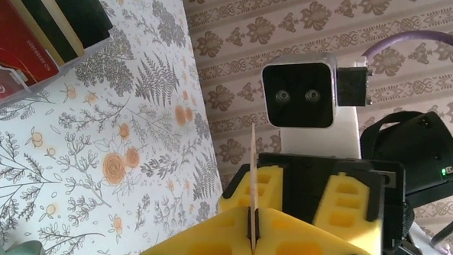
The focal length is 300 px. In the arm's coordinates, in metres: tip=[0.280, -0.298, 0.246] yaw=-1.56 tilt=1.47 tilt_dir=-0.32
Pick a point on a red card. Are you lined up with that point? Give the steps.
Red card: at (17, 56)
Going straight down, the gripper lands: left of the image
Error right in the image ~ -0.019 m (measured in the arm's xy plane; from this camera angle, the point appears right of the landing spot)
Error up in the image ~ 0.155 m
Image right, in the arm's axes = (cos(yaw), sin(yaw)) = (cos(-1.56), sin(-1.56)) = (0.011, -1.000)
Image up, in the arm's axes = (-sin(yaw), cos(yaw)) = (1.000, 0.011)
Move = error right * image right + error up * image up = -0.019 * (0.011, -1.000) + 0.155 * (1.000, 0.011) = (0.155, 0.021) m
Target = tip + move = (0.280, -0.298) + (0.155, 0.021) = (0.435, -0.277) m
Length of the move = sqrt(0.155**2 + 0.021**2) = 0.156 m
Lined up (within 0.02 m)? 0.156 >= 0.02, so no
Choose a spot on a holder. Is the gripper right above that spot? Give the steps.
Holder: at (98, 42)
Going straight down, the gripper lands: left of the image
Error right in the image ~ 0.015 m
Error up in the image ~ 0.217 m
Image right, in the arm's axes = (cos(yaw), sin(yaw)) = (cos(-1.56), sin(-1.56)) = (0.011, -1.000)
Image up, in the arm's axes = (-sin(yaw), cos(yaw)) = (1.000, 0.011)
Move = error right * image right + error up * image up = 0.015 * (0.011, -1.000) + 0.217 * (1.000, 0.011) = (0.217, -0.013) m
Target = tip + move = (0.280, -0.298) + (0.217, -0.013) = (0.497, -0.311) m
Length of the move = sqrt(0.217**2 + (-0.013)**2) = 0.217 m
Lined up (within 0.02 m)? 0.217 >= 0.02, so no
